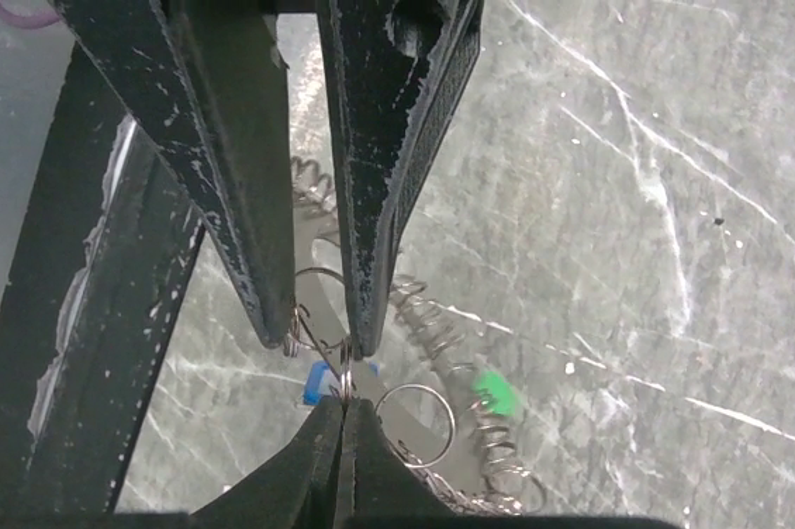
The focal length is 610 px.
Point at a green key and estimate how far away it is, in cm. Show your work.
Position in the image: (491, 387)
Endpoints: (482, 372), (510, 414)
Apparent size = √((510 − 482)² + (414 − 372)²) = 50 px
Physical size ≈ 3.3 cm
Depth = focal length × physical size ÷ apparent size = 610 × 3.3 ÷ 50 = 40.3 cm
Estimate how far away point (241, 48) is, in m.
0.11
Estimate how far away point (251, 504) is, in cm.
8.2
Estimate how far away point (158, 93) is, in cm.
9.9
